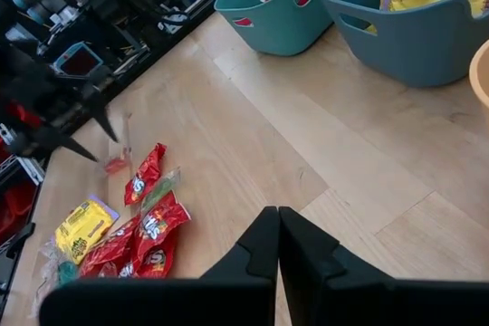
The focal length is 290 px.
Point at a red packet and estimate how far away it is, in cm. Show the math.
Pixel: (139, 186)
Edges: (125, 204), (165, 151)
Apparent span = √((165 − 125)² + (204 − 151)²) = 66 px
Real span ≈ 8.6 cm
Depth = focal length × real span / apparent span = 290 × 8.6 / 66 = 37.8 cm
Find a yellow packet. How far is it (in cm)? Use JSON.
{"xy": [92, 217], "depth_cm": 37.1}
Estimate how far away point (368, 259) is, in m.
0.182
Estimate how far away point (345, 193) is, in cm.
21.8
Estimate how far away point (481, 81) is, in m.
0.128
